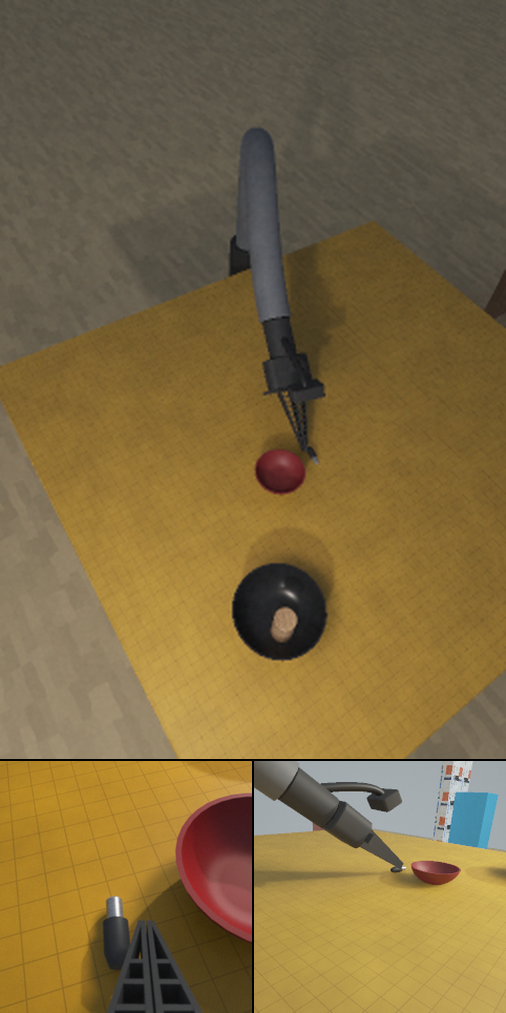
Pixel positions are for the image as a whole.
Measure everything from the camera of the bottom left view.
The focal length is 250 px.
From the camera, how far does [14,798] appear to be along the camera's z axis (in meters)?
0.200

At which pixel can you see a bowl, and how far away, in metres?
(246, 867), 0.151 metres

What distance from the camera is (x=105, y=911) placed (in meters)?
0.146

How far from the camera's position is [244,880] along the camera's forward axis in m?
0.146

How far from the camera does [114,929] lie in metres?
0.125

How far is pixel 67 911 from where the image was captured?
5.79 inches

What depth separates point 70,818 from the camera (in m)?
0.185

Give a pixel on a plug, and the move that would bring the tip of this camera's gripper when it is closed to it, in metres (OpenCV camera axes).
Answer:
[115,933], offset (-0.014, 0.002, 0.006)

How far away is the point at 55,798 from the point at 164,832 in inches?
3.50

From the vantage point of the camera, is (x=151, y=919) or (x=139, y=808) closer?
(x=151, y=919)

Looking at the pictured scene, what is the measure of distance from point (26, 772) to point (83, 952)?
16.5cm

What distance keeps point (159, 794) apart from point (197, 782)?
0.032 meters

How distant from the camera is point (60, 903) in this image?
15.0cm

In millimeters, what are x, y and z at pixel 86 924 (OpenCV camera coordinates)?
(-22, 21, 142)

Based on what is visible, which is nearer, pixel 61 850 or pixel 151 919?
pixel 151 919

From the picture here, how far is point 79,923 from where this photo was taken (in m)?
0.143

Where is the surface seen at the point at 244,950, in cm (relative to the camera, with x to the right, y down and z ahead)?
(6.1, 3.3, 13.0)

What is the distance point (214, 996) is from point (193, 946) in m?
0.025
